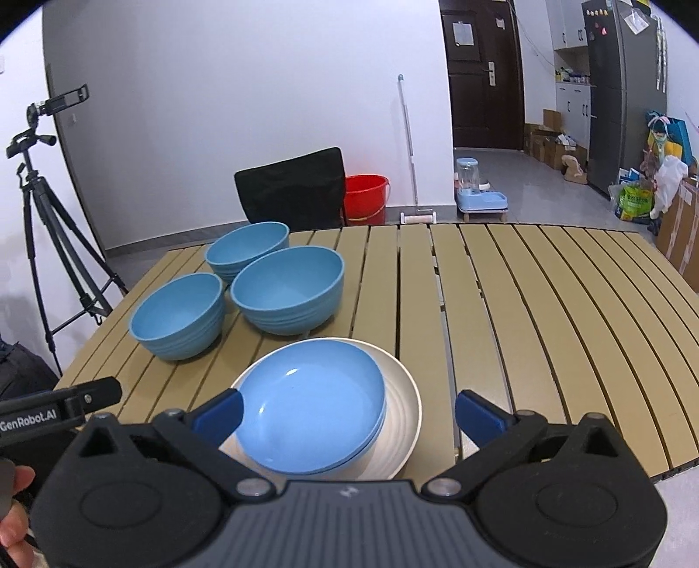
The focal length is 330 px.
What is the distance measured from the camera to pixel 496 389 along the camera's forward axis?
31.0cm

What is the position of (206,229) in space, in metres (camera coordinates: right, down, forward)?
(-1.041, -0.616, 2.116)

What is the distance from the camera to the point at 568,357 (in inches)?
12.62

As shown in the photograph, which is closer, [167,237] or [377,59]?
[377,59]

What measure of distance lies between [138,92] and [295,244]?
2084mm

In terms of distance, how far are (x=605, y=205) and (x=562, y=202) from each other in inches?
16.85

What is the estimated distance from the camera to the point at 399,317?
43.6cm

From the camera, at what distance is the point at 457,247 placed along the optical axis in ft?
1.786

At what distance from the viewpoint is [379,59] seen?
126.9cm

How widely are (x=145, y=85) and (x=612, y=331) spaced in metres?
2.567

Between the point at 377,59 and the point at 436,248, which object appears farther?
the point at 377,59

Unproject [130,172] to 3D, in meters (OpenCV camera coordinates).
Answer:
(-1.675, -1.086, 1.871)

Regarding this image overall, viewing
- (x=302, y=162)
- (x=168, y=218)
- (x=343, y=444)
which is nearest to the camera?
(x=343, y=444)

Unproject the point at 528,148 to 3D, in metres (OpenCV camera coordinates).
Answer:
(2.148, -2.021, 3.135)

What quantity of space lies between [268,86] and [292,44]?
0.284m

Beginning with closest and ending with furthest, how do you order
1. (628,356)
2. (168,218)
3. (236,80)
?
(628,356), (236,80), (168,218)

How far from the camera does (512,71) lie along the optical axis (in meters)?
2.670

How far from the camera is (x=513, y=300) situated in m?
0.414

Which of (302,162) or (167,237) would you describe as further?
(167,237)

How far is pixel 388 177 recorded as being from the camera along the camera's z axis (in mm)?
1701

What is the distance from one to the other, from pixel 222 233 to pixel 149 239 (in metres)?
0.768

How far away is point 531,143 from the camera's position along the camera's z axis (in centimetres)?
302.0

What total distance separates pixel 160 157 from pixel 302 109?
3.582 ft
